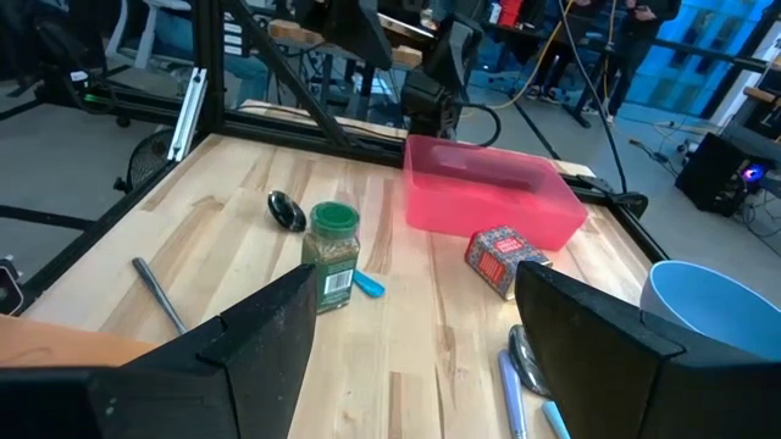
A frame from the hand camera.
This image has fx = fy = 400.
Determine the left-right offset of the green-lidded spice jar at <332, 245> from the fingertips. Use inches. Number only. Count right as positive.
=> -2.4
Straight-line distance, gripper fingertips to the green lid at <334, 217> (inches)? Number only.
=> 10.3
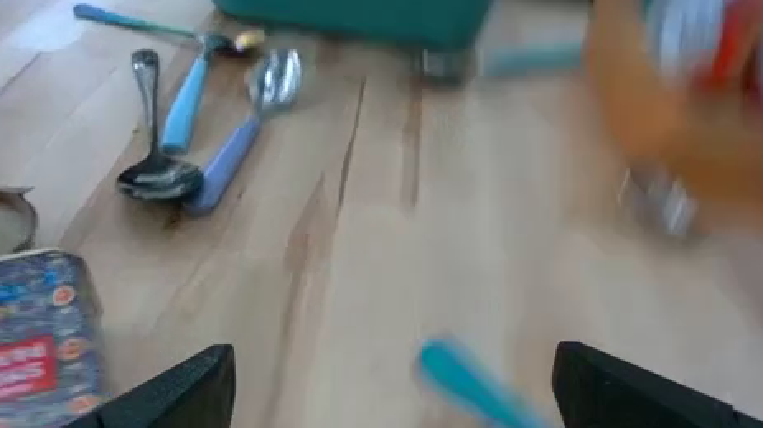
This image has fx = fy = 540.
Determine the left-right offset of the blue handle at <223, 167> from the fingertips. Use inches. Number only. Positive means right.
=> -3.2
